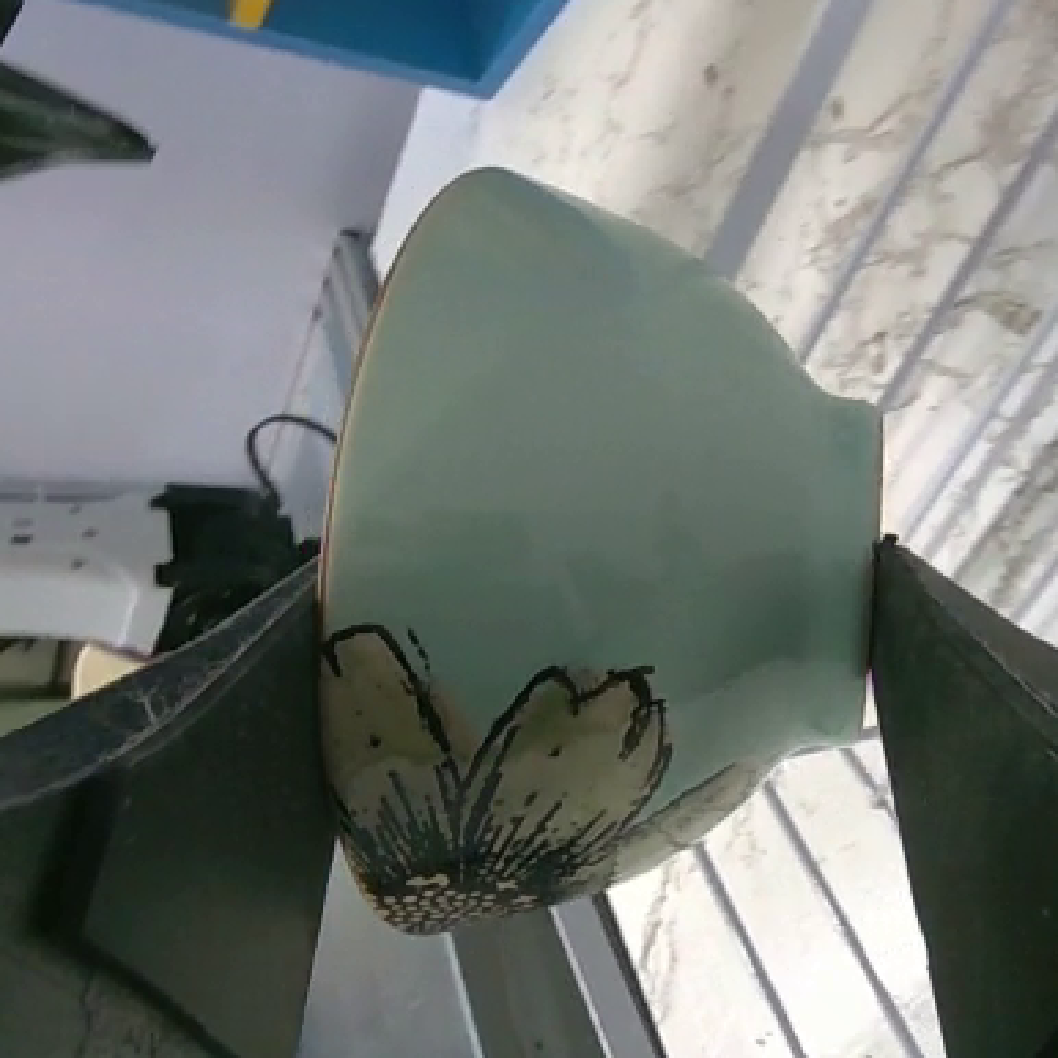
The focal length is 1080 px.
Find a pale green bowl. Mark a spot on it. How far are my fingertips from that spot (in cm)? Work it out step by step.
Where the fingertips would meet: at (617, 574), depth ≈ 14.9 cm
Pale green bowl: at (601, 530), depth ≈ 12.9 cm
Ahead = object depth - fingertip depth = 12.9 - 14.9 = -2.0 cm
Right of the fingertips ≈ -0.2 cm
Down from the fingertips ≈ -0.8 cm
Total distance = √(ahead² + right² + down²) = √((-2.0)² + (-0.2)² + (-0.8)²) = 2.2 cm
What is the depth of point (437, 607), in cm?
12.4
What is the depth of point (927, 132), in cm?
32.4
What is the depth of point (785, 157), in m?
0.380
